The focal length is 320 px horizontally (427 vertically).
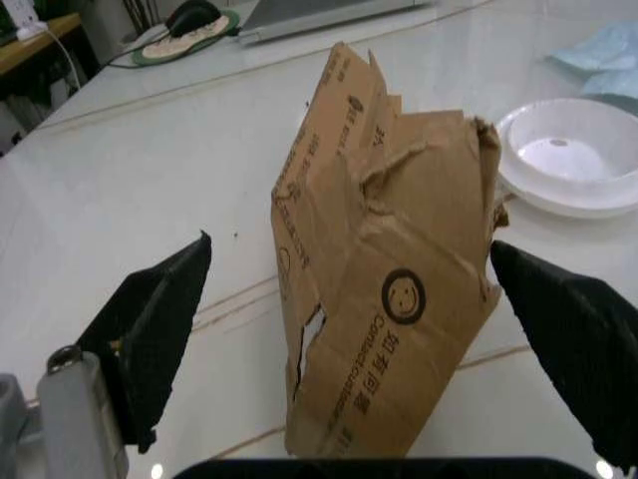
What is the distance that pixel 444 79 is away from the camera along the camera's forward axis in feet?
1.068

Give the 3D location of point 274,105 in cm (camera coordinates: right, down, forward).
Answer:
(-4.6, -11.9, 36.7)

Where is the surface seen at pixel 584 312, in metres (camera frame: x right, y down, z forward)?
(0.067, 0.013, 0.079)

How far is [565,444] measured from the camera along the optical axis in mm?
132

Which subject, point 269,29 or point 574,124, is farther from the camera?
point 269,29

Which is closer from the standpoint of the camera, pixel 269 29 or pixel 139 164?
pixel 139 164

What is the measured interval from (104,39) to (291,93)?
2.731m

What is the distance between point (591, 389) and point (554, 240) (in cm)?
13.7

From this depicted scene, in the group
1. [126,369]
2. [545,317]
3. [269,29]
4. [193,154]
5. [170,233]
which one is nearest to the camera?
[126,369]

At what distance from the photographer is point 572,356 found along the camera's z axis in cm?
8.3

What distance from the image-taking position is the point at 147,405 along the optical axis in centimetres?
7.5

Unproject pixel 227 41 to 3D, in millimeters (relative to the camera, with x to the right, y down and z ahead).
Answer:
(-150, -263, 553)

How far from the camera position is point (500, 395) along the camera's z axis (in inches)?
5.80

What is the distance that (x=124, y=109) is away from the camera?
45.8 centimetres

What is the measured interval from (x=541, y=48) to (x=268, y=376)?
1.188ft

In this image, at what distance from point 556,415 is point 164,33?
0.772m

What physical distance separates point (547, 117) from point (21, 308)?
411mm

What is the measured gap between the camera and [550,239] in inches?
7.50

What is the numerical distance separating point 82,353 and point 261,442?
0.107 m

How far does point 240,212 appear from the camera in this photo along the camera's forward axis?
26.4 cm

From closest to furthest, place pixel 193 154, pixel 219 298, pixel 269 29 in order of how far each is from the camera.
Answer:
pixel 219 298
pixel 193 154
pixel 269 29

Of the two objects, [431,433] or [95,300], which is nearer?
[431,433]

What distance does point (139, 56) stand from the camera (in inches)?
23.79
